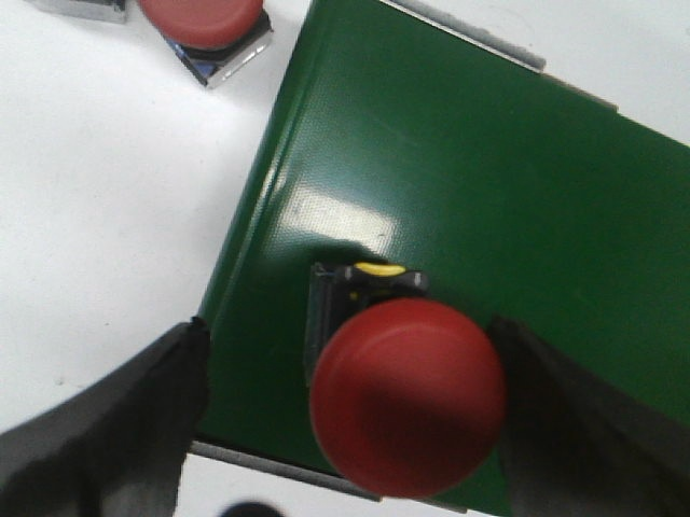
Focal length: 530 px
From the camera's point of view, is point <570, 280> more than 8 cm away? Yes or no?
Answer: Yes
From the camera's point of view, is point <375, 87> more than 30 cm away? Yes or no?
Answer: No
From the camera's point of view, is point <292, 423> more than 30 cm away? Yes or no?
Answer: No
From the camera's point of view, is point <579, 175> more than 30 cm away? Yes or no?
Answer: No
